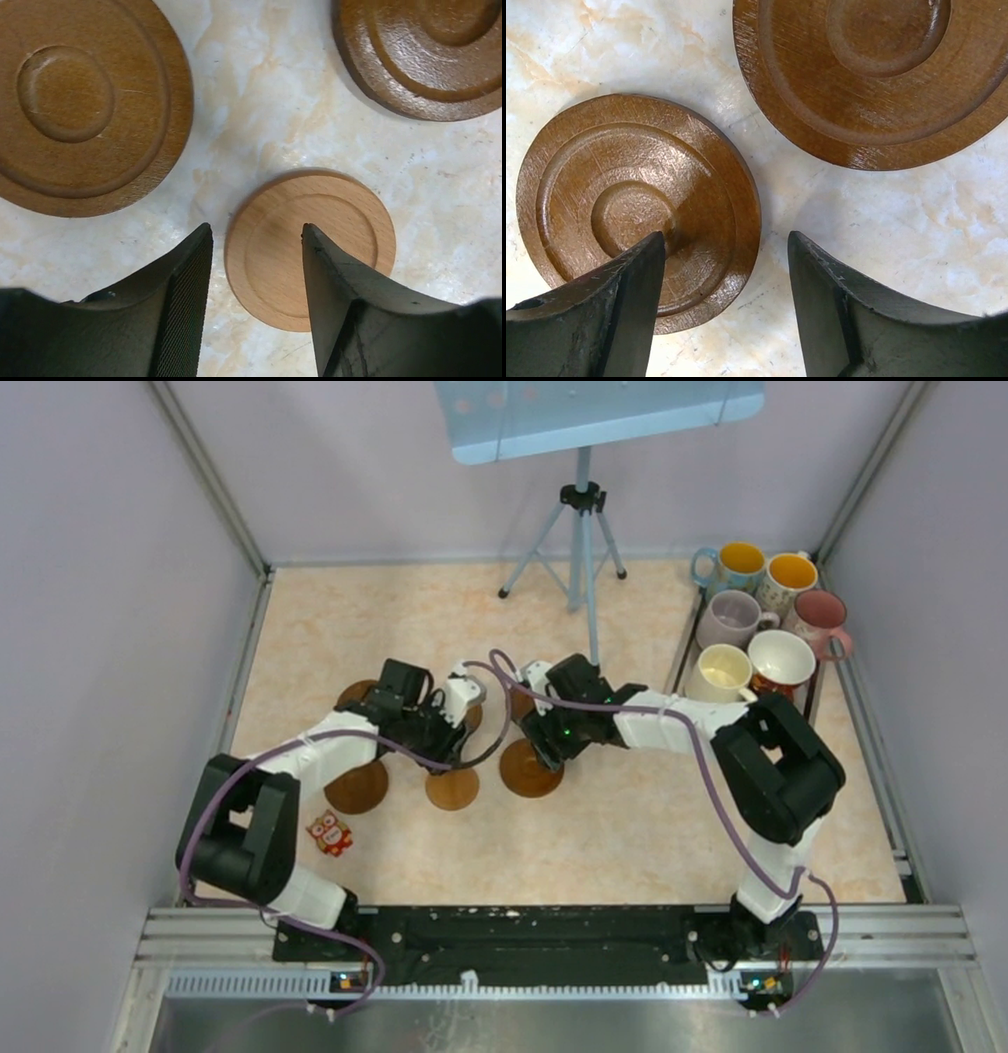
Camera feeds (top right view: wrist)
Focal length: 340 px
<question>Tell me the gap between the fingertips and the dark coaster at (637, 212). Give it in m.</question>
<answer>around 0.041 m</answer>
